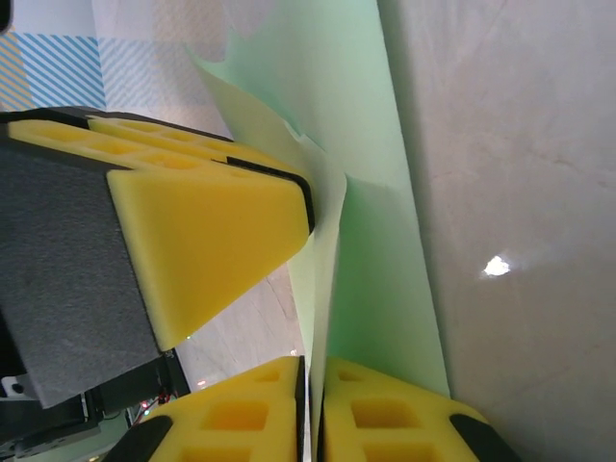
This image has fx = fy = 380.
How far away does the spot at [149, 200] sit from the point where this was shot in cm? No need to be exact. Write numbers in words.
Answer:
six centimetres
Which sits closer to the camera, the spot at [94, 241] or the spot at [191, 348], in this frame?
Answer:
the spot at [94, 241]
how far away is the spot at [57, 191] from the camera in this shot
(in cm) No need to be exact. Write numbers in words.
Answer:
six centimetres
Depth of the spot at [159, 179] from the viewer in cm? No need to be exact. Write numbers in words.
Answer:
six centimetres
Check whether the distance from the camera to the spot at [395, 265] exceeds 20 centimetres. Yes or no?
Answer:
no
Please tell me the depth of the spot at [470, 85] as seen from the camera. (in cm) No need to be exact. Write numbers in words.
Answer:
six centimetres
Q: distance between the spot at [395, 265] and the spot at [470, 85] in cm? No need to be exact. Write numbers in words.
Answer:
four centimetres
